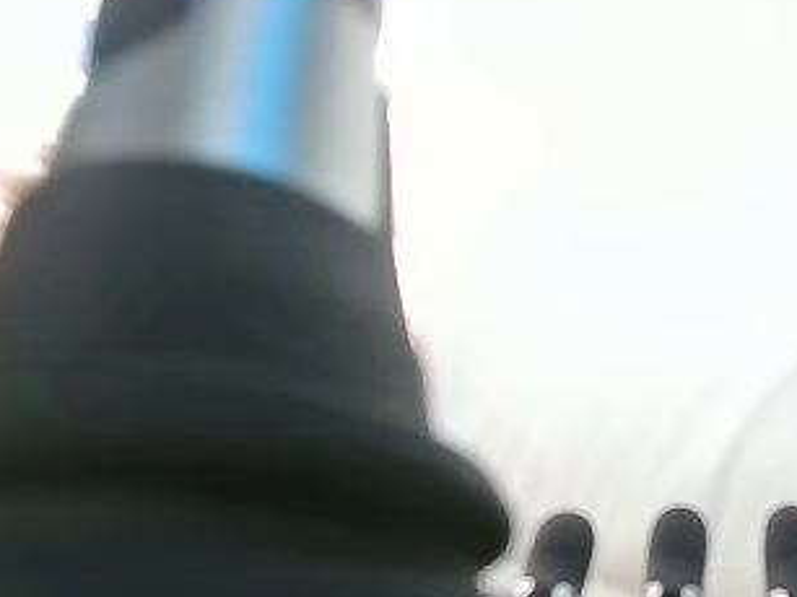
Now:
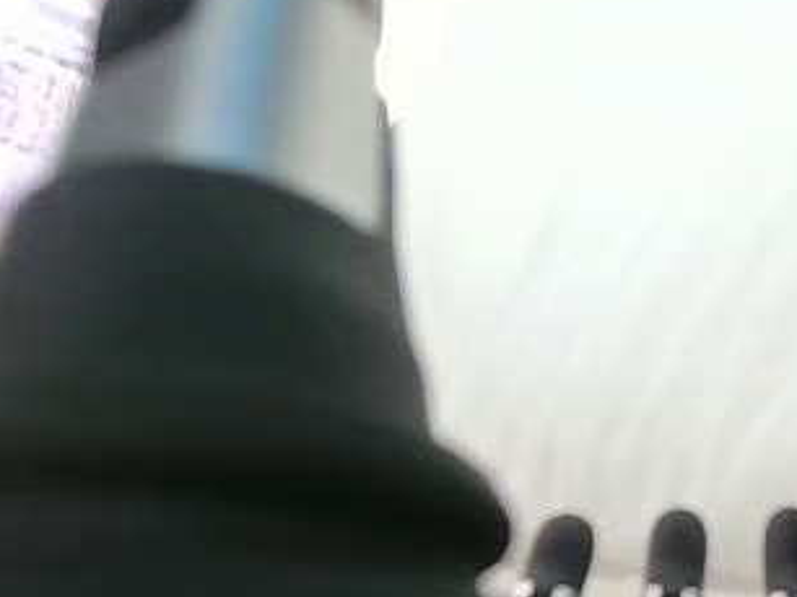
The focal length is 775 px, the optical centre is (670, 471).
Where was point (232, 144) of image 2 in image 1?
on the gripper
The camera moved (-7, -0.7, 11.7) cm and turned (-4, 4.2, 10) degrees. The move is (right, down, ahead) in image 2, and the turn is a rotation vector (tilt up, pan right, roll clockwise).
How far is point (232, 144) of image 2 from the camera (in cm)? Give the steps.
In image 1: it moves with the camera, so can't triangulate
Estimated depth ≈ 5.8 cm
